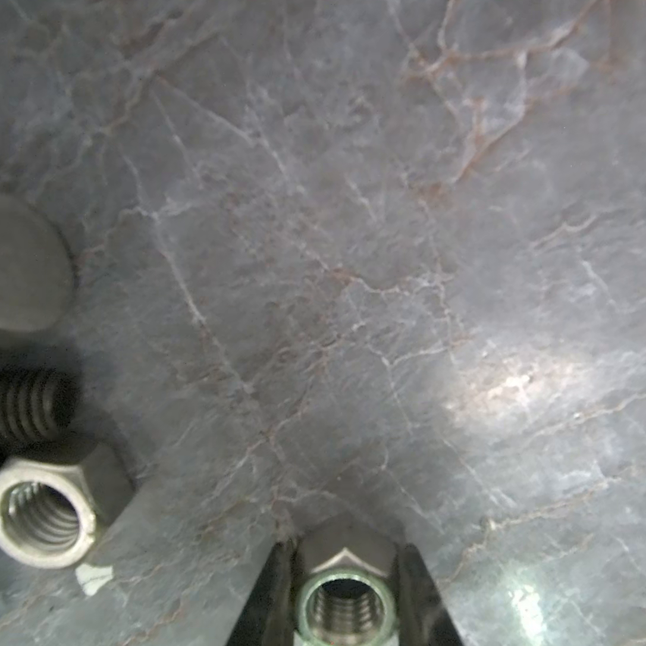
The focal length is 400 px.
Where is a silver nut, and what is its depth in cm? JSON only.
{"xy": [29, 504], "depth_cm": 8.6}
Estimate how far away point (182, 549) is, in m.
0.10
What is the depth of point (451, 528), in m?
0.10
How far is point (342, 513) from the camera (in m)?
0.10
